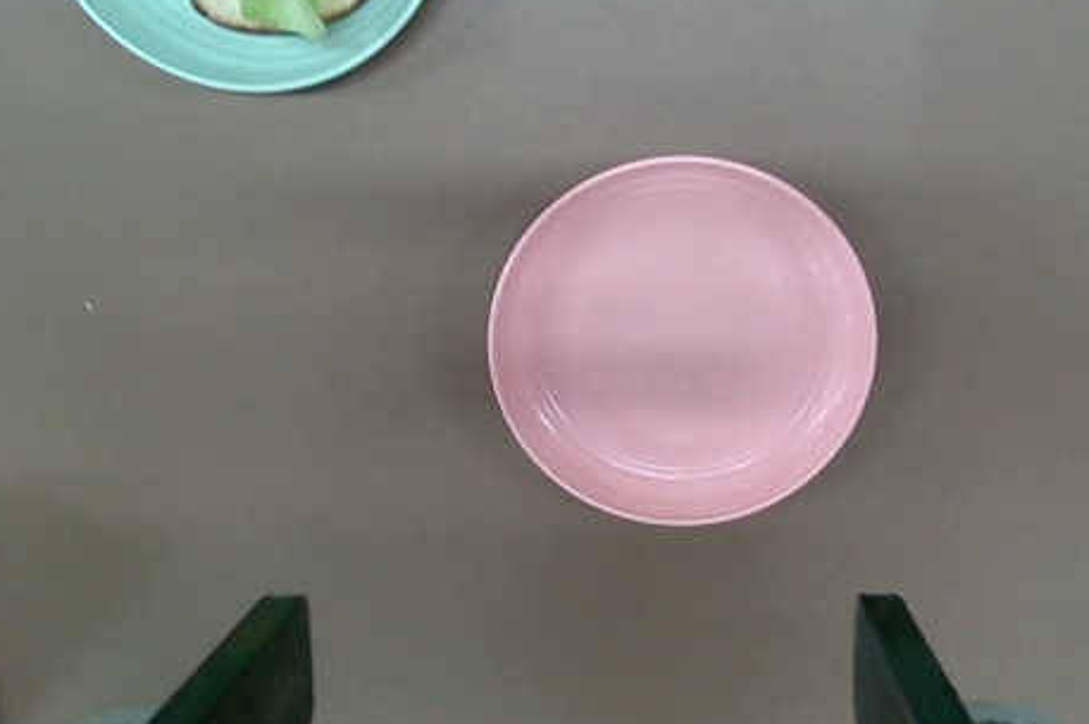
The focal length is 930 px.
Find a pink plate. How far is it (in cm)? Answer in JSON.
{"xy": [680, 327], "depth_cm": 49.3}
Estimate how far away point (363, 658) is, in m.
0.55
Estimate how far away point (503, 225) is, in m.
0.48
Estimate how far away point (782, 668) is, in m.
0.55
